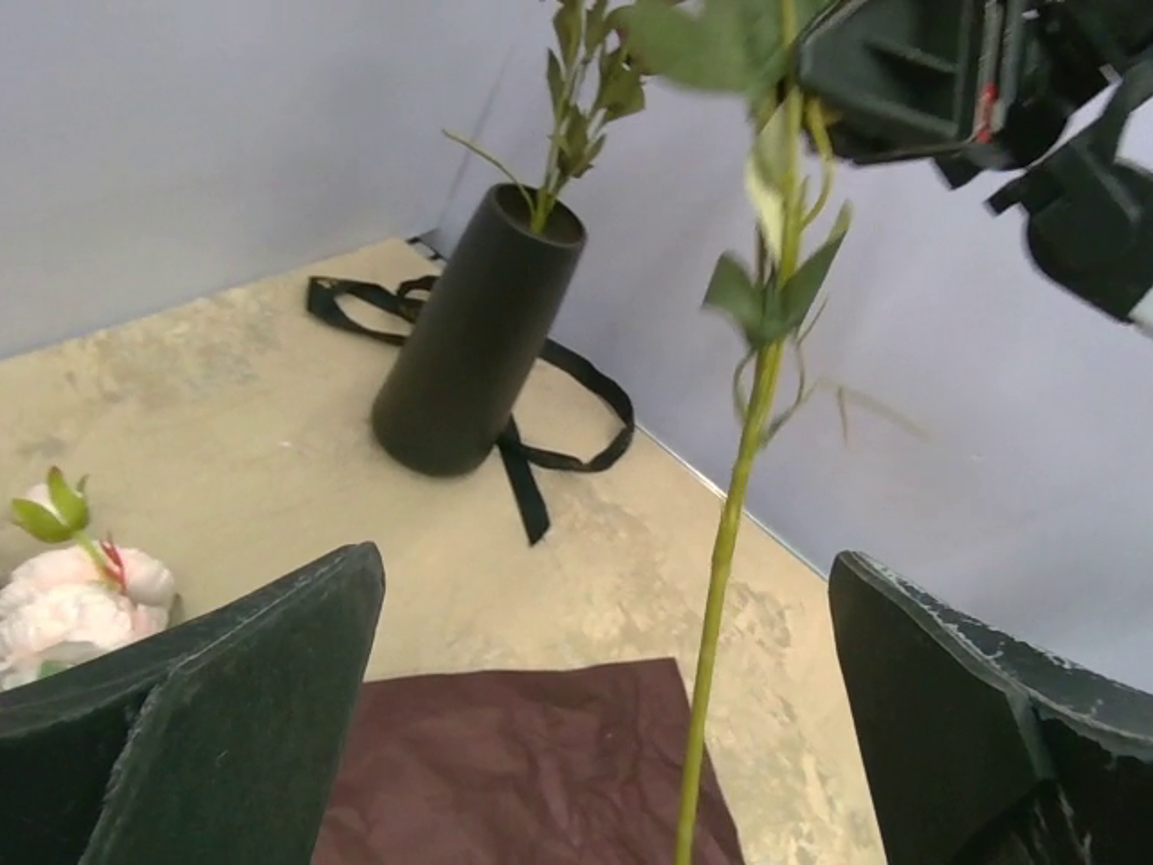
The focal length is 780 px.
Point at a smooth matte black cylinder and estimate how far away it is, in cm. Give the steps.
Location: (444, 404)
Edge pixels: (425, 306), (534, 361)
Size in pixels = √((534 - 425)² + (361 - 306)²) = 122 px
Physical size ≈ 8.2 cm
Depth = focal length × physical size / size in pixels = 780 × 8.2 / 122 = 52.4 cm
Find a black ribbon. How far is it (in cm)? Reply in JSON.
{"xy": [316, 305], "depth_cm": 65.0}
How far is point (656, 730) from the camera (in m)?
0.54
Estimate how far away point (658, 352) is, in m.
0.80
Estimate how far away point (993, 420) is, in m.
0.69
